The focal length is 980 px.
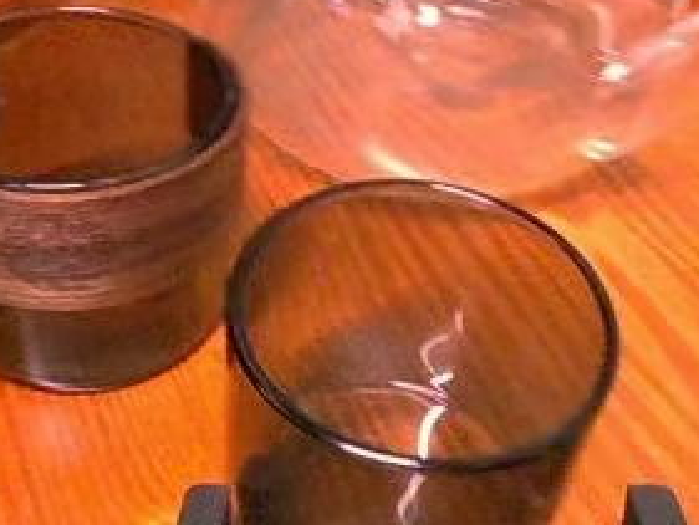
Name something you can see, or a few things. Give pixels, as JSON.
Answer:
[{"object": "glass", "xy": [419, 359]}]

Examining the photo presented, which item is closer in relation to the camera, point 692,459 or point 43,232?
point 43,232

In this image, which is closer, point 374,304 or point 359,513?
point 359,513

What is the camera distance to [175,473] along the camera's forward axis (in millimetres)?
202

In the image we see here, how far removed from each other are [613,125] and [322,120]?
0.075 m

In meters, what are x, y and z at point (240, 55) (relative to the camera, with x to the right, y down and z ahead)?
(-0.028, -0.054, 0.255)

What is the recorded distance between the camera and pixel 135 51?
8.94 inches

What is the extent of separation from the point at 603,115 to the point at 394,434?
0.099 metres

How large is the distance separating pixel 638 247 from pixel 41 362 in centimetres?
15.8

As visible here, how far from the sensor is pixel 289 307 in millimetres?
191

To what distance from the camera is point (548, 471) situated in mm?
152

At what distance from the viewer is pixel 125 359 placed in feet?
0.694

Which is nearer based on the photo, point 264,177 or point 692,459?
point 692,459

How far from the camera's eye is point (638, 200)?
28.3 centimetres

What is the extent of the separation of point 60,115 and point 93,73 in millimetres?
13

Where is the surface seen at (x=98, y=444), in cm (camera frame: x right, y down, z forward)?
(-5.1, 3.7, 20.5)

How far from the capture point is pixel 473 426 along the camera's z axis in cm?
21.4

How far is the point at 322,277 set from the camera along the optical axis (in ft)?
0.638
